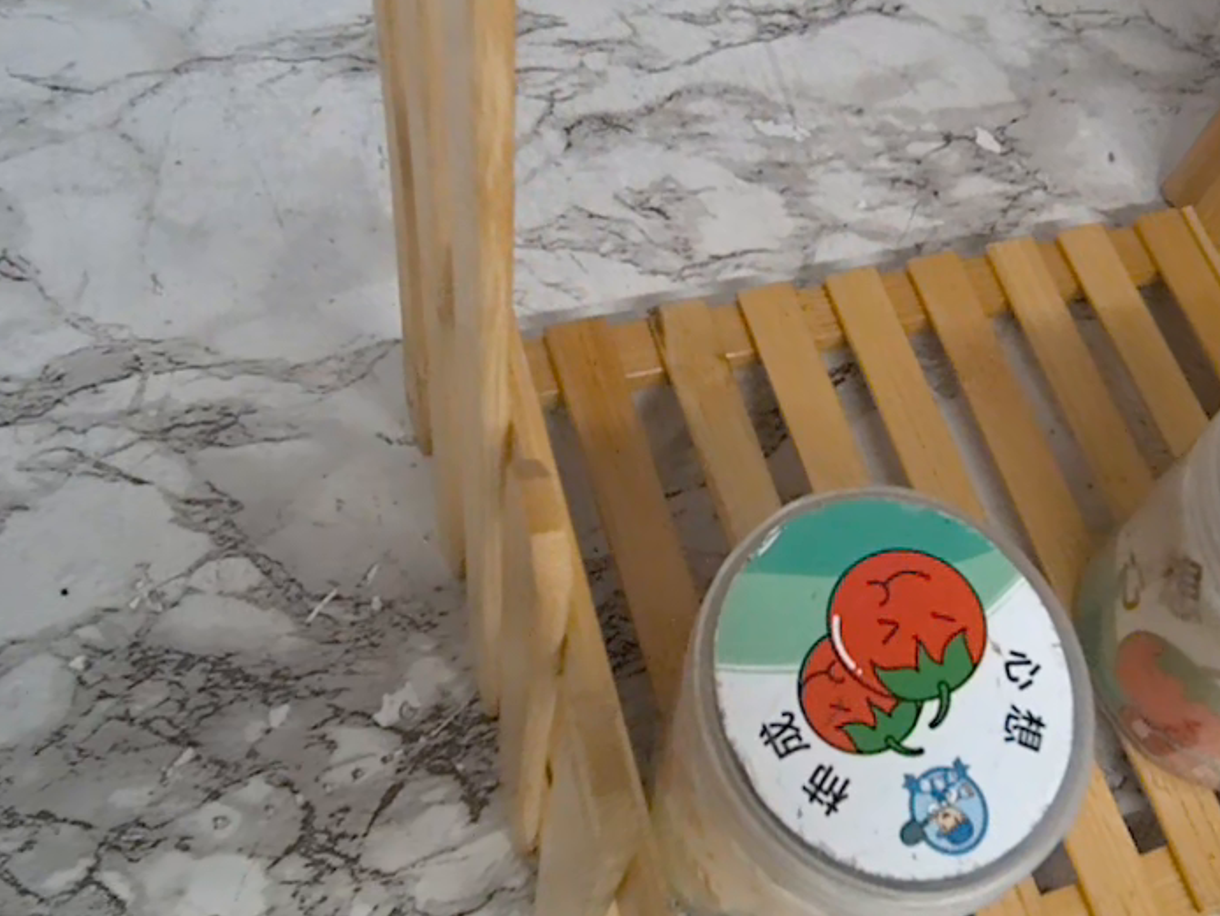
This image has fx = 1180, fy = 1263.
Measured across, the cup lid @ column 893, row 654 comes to 75 mm.
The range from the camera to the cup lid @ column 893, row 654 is 237 mm.
